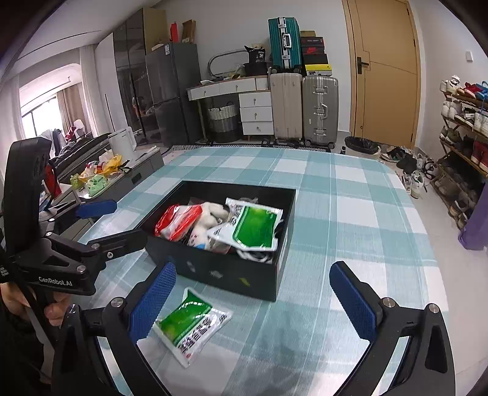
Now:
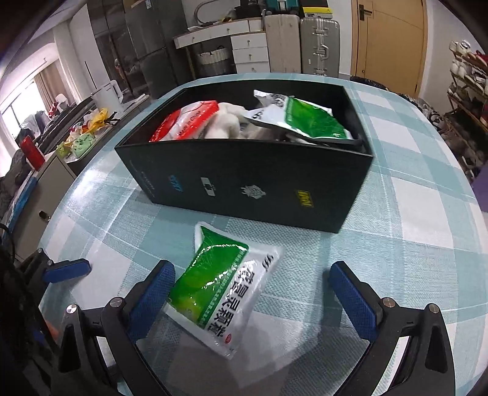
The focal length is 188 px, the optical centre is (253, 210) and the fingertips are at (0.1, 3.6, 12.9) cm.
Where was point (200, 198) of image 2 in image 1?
[187, 271]
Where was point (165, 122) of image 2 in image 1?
[166, 214]
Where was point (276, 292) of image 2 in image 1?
[227, 334]
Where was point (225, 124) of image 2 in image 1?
[205, 223]
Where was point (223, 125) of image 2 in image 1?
[204, 224]
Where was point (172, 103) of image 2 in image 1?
[173, 196]
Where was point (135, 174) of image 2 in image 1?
[146, 247]
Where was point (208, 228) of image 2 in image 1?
[191, 291]
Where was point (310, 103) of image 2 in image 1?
[266, 208]
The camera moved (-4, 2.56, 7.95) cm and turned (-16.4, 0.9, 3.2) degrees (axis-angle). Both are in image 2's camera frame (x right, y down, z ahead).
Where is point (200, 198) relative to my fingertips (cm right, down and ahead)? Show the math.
In image 1: (187, 271)
Lens distortion: too large to triangulate
Depth: about 14.1 cm
Right of the camera = (x - centre x) * depth / focal length = (200 - 253) * 14.1 / 188 = -4.0 cm
Down from the camera = (y - centre y) * depth / focal length = (198 - 210) * 14.1 / 188 = -0.9 cm
Offset = (right, down, depth) - fingertips = (-4.0, -0.9, 14.1) - (0.1, 3.6, 12.9) = (-4.1, -4.5, 1.2) cm
If I closed now, would that point be between the fingertips? no
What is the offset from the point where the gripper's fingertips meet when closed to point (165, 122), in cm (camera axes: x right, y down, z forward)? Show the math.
In image 1: (166, 214)
Lens distortion: too large to triangulate
Depth: about 14.5 cm
Right of the camera: about -8.1 cm
Down from the camera: about -8.1 cm
Offset = (right, down, depth) - fingertips = (-8.1, -8.1, 14.5) - (0.1, 3.6, 12.9) = (-8.2, -11.7, 1.6) cm
If I closed now, would that point be between the fingertips? no
